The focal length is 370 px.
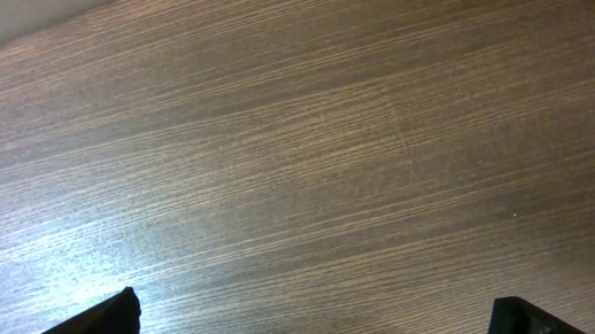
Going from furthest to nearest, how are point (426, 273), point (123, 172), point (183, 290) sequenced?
point (123, 172) → point (183, 290) → point (426, 273)

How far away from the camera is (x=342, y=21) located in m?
0.278

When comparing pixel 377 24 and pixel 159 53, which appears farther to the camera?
pixel 159 53

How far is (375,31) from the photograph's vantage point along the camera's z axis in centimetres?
27.3

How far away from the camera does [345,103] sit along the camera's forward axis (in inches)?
10.60

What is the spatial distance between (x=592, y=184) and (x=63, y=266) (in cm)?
38.2

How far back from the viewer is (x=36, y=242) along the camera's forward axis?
0.298 m

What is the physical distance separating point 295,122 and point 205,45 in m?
0.096

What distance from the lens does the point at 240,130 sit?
0.921ft

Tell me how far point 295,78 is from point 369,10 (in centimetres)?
7.4

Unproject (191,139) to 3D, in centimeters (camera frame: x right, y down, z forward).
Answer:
(-7.9, -2.1, 28.7)

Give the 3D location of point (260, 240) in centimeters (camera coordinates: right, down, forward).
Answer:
(-2.6, 5.2, 26.6)

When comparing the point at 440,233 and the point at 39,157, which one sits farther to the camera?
the point at 39,157

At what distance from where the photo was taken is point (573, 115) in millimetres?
240

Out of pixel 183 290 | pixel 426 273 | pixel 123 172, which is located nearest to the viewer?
pixel 426 273

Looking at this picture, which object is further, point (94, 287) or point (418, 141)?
point (94, 287)

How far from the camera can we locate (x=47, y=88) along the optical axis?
0.315m

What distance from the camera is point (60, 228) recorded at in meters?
0.296

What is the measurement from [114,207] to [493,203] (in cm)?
27.5

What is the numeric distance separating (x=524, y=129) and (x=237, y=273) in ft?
0.731

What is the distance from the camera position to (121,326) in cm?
8.7

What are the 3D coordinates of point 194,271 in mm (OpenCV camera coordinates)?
(-74, 76, 272)

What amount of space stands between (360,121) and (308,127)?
1.48 inches
